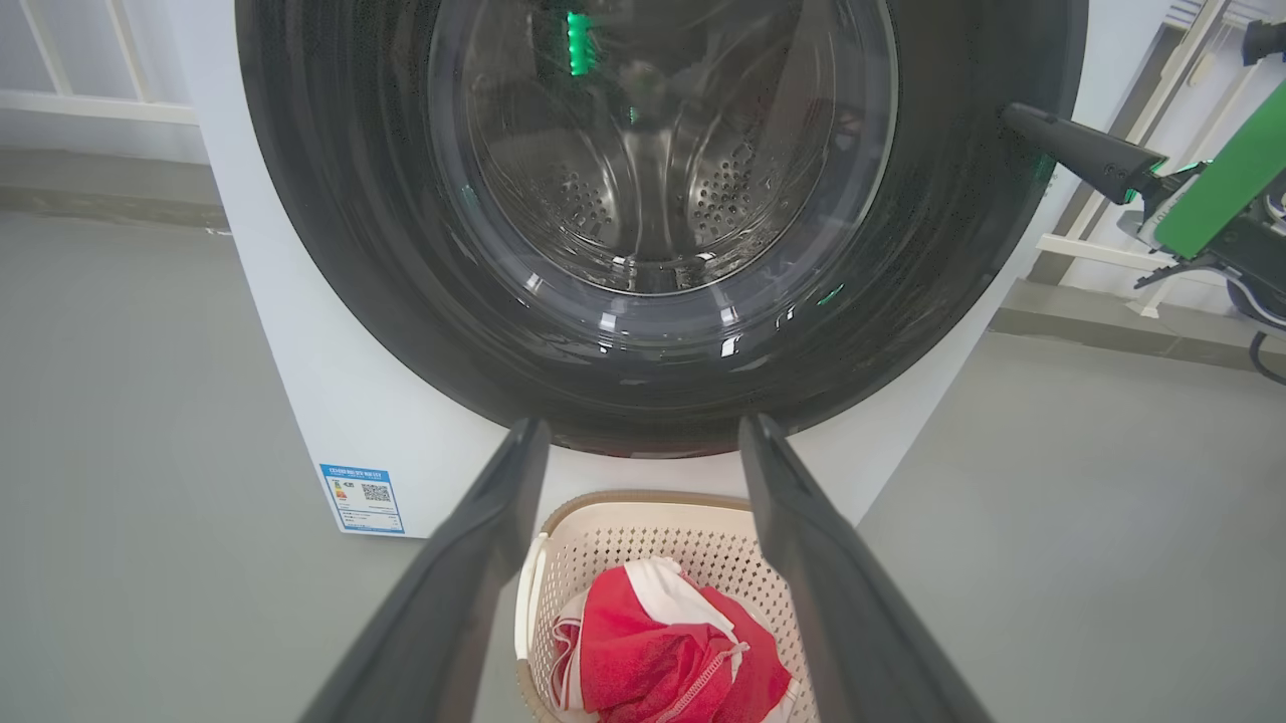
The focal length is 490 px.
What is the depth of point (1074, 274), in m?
1.630
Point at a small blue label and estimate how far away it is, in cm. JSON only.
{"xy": [362, 497], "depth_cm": 54.0}
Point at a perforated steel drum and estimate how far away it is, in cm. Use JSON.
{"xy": [653, 191], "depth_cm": 38.8}
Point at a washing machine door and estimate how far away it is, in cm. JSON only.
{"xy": [332, 252], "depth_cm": 33.3}
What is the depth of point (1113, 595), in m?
0.708
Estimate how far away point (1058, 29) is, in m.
0.258
